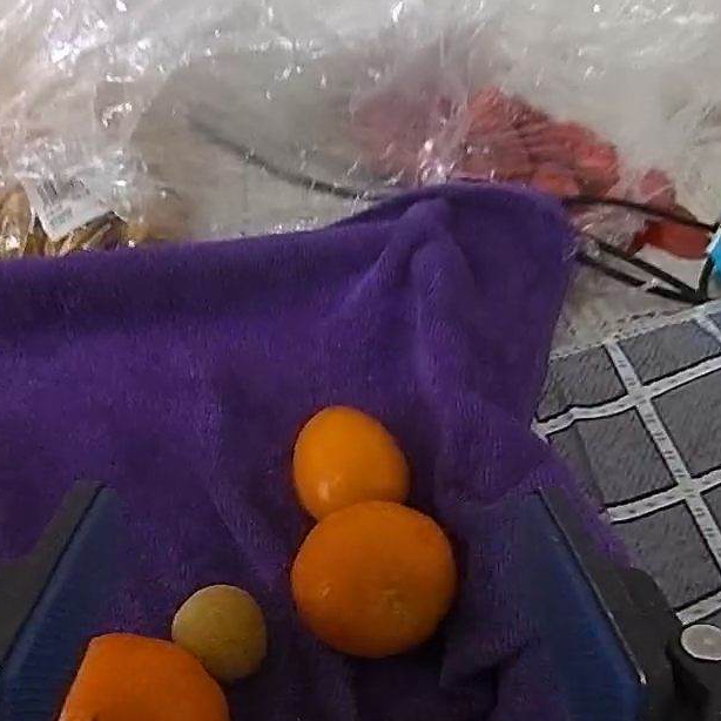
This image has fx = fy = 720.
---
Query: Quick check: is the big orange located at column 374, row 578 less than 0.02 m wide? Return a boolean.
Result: False
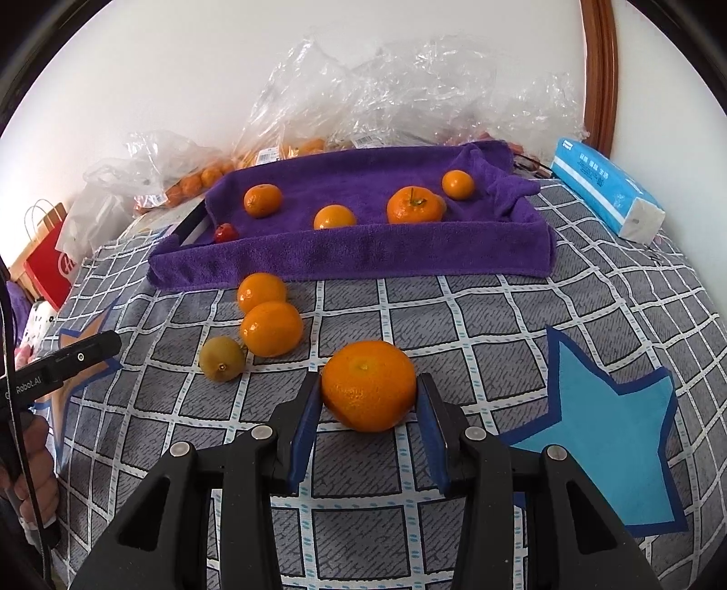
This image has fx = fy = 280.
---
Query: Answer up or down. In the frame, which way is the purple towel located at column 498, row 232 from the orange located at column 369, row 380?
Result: Up
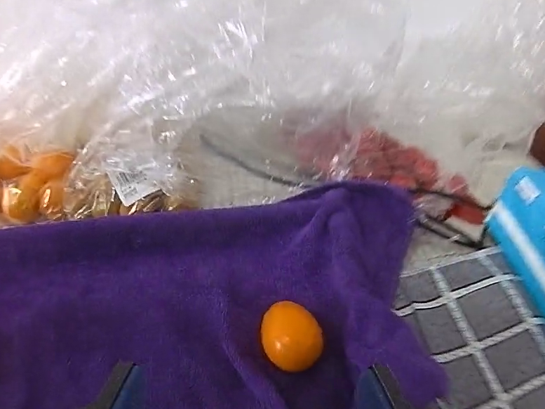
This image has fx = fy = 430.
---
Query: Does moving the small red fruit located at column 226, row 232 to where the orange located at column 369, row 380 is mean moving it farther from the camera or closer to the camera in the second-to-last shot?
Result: Closer
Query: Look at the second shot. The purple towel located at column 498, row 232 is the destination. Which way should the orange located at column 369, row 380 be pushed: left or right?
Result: Right
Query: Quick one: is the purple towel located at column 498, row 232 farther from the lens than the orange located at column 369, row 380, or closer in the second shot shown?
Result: Farther
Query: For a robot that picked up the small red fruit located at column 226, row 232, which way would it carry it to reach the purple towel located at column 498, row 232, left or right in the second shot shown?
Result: Right
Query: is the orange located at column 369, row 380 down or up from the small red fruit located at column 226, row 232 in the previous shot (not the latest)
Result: Down
